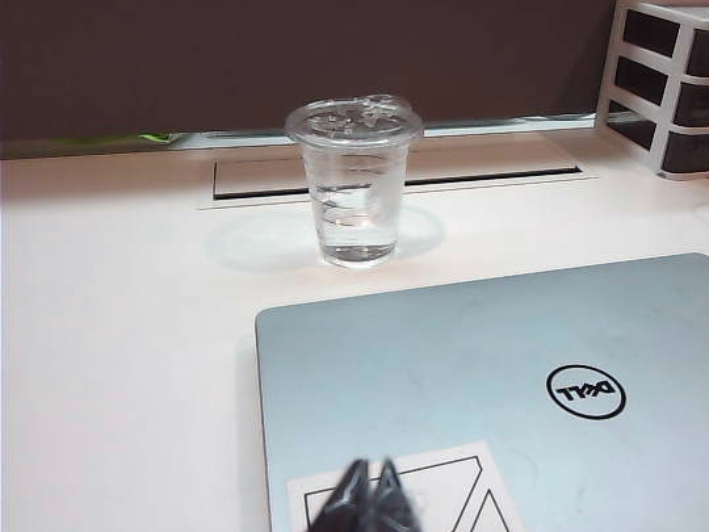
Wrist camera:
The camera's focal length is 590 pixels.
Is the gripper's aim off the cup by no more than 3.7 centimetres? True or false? false
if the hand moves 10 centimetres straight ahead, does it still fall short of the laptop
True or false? true
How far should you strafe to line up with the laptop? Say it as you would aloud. right twelve centimetres
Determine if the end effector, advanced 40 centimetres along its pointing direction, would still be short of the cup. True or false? false
